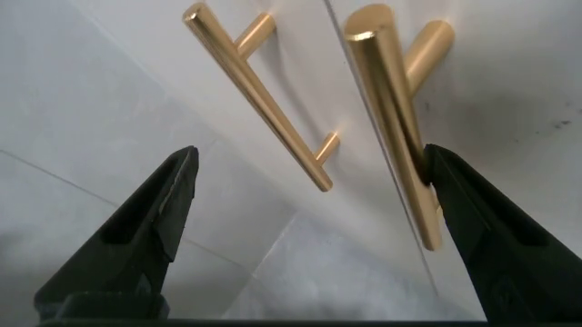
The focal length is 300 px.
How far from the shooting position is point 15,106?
0.377 metres

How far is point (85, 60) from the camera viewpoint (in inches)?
15.81

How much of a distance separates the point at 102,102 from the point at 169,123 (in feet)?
0.337

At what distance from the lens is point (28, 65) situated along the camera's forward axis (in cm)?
37.0

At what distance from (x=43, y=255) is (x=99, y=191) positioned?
0.131 m

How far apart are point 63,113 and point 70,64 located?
0.229ft

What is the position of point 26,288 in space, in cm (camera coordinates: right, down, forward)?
(-42.3, 20.0, 47.4)

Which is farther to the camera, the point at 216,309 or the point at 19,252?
the point at 216,309

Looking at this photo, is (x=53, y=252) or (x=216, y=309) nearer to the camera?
(x=53, y=252)

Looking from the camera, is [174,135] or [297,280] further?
[297,280]

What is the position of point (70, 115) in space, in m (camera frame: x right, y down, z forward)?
(-0.311, -0.068, 0.416)

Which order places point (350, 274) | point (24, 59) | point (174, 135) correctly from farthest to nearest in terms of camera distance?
1. point (350, 274)
2. point (174, 135)
3. point (24, 59)

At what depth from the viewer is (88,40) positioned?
0.395 metres

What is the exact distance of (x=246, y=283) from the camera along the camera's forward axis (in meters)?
0.835

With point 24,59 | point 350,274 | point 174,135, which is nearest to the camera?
point 24,59

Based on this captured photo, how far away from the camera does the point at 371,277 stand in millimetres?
705

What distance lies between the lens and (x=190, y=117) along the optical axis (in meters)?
0.525

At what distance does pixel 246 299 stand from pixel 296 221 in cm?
26.9

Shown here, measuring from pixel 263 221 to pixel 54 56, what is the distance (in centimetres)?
51.9

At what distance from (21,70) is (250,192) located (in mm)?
435

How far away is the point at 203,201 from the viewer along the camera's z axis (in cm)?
60.9

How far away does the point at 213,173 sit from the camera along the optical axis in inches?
23.56

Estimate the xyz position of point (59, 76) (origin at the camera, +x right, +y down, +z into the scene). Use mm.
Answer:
(-308, -116, 392)
